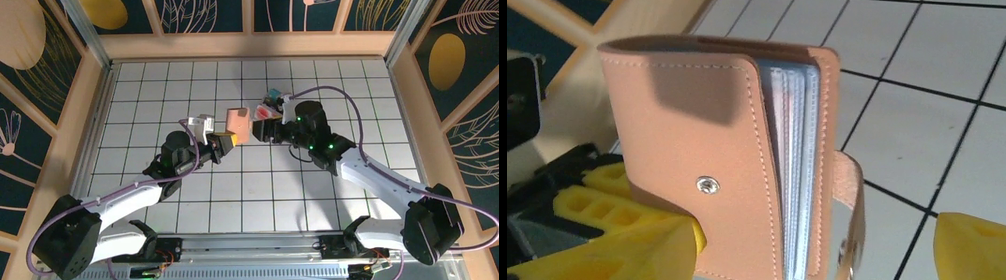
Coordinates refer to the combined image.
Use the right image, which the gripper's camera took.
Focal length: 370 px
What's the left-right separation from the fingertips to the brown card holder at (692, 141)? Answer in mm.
Left: 40 mm
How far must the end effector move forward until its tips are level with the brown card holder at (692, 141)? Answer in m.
About 0.039 m
